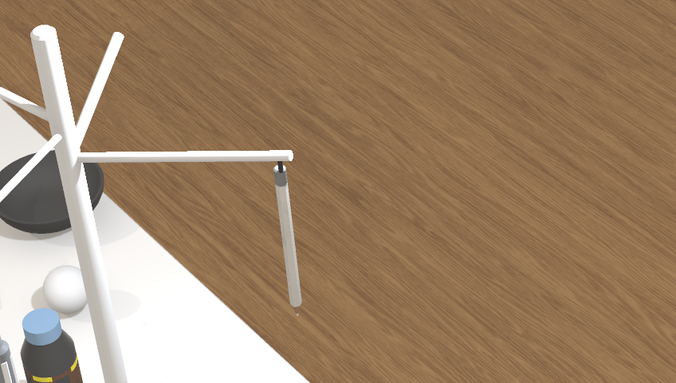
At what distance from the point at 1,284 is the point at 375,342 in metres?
0.989

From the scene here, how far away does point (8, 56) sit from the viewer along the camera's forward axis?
10.788 ft

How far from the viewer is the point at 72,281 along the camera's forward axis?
5.641ft

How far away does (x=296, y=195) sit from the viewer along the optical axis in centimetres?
295.3

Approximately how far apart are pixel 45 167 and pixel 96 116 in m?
1.271

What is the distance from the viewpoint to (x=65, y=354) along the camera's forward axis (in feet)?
5.232

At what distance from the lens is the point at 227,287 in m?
2.806

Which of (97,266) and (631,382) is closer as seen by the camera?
(97,266)

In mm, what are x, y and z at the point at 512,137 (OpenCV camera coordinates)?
(267, -82, 3019)

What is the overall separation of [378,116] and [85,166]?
1260 mm

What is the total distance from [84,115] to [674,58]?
196.0 cm

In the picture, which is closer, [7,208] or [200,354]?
[200,354]

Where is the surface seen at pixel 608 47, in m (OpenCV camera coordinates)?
(0.437, -0.232, 3.179)

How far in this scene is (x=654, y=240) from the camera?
281.4 centimetres

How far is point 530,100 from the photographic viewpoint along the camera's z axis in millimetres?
3086

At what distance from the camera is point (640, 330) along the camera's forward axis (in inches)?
105.35

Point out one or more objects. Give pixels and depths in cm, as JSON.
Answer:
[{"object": "bottle", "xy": [48, 349], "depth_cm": 158.6}, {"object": "bowl", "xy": [43, 195], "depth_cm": 187.0}]

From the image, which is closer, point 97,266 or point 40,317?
point 97,266
